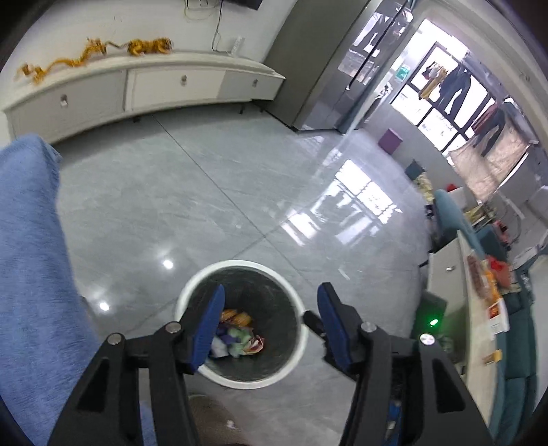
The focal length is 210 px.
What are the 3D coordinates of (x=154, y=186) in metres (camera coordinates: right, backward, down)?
(-0.477, -0.754, -0.182)

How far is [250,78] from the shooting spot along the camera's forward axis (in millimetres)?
1145

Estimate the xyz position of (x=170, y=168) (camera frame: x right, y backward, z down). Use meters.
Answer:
(-0.452, -0.841, -0.280)

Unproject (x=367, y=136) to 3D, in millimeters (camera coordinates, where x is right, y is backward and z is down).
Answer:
(1587, -2951, -1567)

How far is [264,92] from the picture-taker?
136.4cm

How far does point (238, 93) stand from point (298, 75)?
1.706 ft

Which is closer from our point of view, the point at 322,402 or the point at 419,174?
the point at 322,402

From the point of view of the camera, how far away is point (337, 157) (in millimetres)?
1696

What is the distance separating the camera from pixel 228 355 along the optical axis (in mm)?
465

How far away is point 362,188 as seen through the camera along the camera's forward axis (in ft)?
5.107

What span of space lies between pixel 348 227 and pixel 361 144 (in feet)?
5.915

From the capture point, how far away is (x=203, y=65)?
0.840 metres

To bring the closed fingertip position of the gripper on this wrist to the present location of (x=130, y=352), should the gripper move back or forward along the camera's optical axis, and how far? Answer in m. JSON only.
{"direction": "back", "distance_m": 0.069}

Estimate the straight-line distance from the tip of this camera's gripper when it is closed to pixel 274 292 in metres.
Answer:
0.341

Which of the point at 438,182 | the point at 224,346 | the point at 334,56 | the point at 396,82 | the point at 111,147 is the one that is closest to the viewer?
the point at 224,346

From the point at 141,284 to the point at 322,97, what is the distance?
1692 mm

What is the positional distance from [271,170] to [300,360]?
943 millimetres

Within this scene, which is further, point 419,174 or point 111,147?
point 419,174

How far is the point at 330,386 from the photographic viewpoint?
22.92 inches

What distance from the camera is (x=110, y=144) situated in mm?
754

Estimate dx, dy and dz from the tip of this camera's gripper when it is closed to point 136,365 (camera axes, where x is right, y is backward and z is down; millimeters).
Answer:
(-57, 68, 22)

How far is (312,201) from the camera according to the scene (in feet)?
3.735

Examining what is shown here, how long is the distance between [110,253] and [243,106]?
4.505ft

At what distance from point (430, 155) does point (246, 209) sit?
11.186ft

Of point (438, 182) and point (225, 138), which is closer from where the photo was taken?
point (225, 138)

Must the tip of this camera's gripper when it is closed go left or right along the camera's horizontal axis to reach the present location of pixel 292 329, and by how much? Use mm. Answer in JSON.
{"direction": "right", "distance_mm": 47}

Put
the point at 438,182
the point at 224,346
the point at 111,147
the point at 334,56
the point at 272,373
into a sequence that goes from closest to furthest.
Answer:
1. the point at 272,373
2. the point at 224,346
3. the point at 111,147
4. the point at 334,56
5. the point at 438,182
